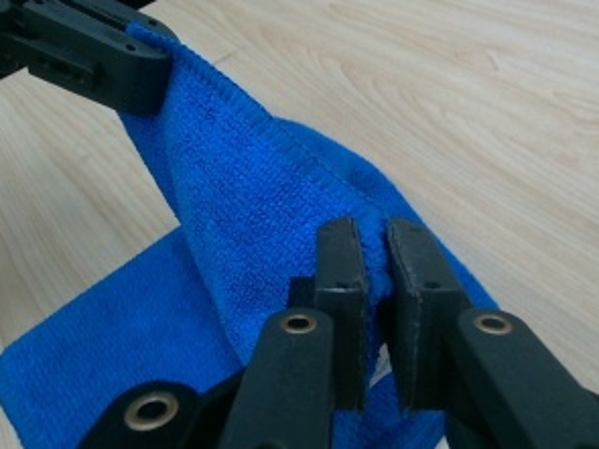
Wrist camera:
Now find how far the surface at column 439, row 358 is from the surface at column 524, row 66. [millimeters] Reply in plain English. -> That's roughly 244 millimeters.
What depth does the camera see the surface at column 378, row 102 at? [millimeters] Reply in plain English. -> Looks like 263 millimeters.
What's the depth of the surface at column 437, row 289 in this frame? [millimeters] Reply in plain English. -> Looks like 74 millimeters.
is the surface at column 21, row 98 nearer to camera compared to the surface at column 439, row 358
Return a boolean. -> false
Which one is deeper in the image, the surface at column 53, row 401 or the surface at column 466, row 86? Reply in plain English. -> The surface at column 466, row 86 is farther.
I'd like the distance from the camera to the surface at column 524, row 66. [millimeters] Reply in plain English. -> That's 256 millimeters.
